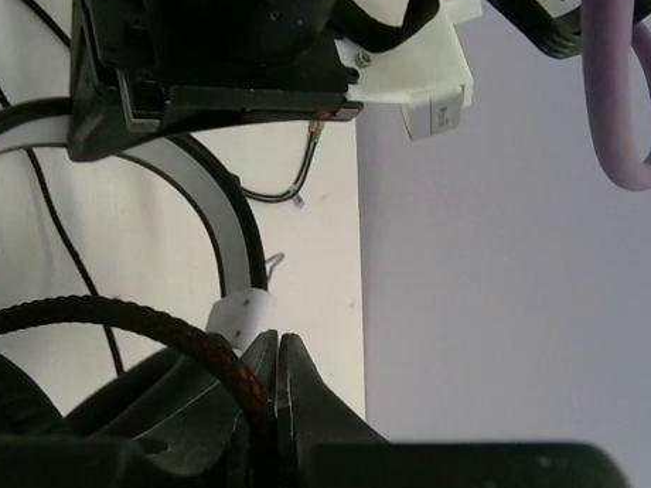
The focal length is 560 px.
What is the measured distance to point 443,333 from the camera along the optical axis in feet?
1.993

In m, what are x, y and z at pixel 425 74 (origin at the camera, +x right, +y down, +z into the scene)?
(0.039, -0.067, 0.225)

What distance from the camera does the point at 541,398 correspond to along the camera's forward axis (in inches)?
22.02

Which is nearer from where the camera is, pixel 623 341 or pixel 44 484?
pixel 44 484

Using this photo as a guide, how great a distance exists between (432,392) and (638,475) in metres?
0.211

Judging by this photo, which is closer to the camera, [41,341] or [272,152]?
[41,341]

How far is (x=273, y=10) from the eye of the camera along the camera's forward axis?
166mm

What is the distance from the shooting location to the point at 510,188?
1.789 ft

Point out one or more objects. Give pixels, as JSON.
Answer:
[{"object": "thin black braided cord", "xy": [60, 311]}, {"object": "thick purple cable", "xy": [623, 74]}]

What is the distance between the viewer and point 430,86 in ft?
0.743

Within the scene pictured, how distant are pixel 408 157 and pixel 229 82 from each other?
1.430ft

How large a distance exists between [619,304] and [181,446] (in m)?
0.521

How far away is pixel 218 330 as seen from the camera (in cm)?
25.5

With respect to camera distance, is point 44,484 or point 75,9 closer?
point 44,484

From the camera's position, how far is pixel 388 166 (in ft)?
2.016

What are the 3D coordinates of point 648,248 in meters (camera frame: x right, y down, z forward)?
(0.278, 0.004, 0.488)

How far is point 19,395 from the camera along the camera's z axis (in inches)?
6.30

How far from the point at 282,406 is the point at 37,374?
303 millimetres
